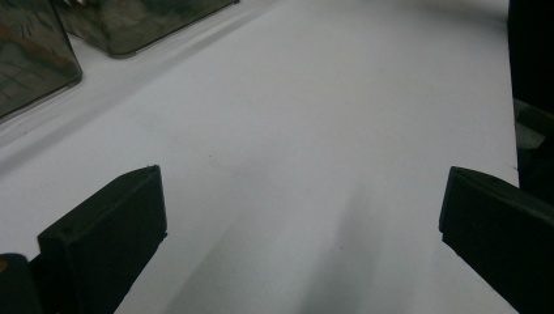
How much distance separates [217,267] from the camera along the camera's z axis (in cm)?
11.8

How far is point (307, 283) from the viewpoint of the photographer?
119 mm

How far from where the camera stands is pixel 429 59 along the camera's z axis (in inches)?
10.25

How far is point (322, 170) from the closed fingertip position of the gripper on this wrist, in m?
0.048

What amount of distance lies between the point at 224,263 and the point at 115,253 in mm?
65

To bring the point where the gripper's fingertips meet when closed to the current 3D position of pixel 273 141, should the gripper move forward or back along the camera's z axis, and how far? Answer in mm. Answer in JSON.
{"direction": "forward", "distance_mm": 54}

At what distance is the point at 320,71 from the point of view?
0.222 meters

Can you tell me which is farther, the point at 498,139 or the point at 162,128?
the point at 498,139

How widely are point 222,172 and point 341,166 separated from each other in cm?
6.7

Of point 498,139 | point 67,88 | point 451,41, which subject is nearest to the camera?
point 67,88

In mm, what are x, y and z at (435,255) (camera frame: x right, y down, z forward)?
(77, 48, 136)

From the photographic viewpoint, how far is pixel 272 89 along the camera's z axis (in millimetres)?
198

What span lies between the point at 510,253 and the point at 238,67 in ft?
0.615

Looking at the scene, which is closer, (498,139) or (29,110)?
(29,110)

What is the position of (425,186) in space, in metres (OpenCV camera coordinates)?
(0.085, 0.017, 0.163)

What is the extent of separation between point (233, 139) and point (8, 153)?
0.357 feet

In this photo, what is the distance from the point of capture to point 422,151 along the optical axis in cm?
18.1

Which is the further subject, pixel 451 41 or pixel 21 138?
pixel 451 41

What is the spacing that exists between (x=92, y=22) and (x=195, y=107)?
0.290 ft

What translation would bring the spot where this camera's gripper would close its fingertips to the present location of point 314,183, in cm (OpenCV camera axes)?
(1.0, 0.7, 3.9)

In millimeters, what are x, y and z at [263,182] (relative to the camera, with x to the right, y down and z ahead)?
(-7, 13, 148)

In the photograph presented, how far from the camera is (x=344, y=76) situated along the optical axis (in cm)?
22.2

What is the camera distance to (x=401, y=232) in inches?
5.57

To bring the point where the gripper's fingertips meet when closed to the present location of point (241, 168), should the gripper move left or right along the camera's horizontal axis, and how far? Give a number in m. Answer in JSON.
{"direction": "left", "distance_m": 0.029}

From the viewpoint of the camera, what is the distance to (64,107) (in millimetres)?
160

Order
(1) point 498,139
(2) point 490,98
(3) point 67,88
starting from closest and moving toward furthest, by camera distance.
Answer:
(3) point 67,88, (1) point 498,139, (2) point 490,98

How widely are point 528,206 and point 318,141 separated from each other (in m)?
0.115
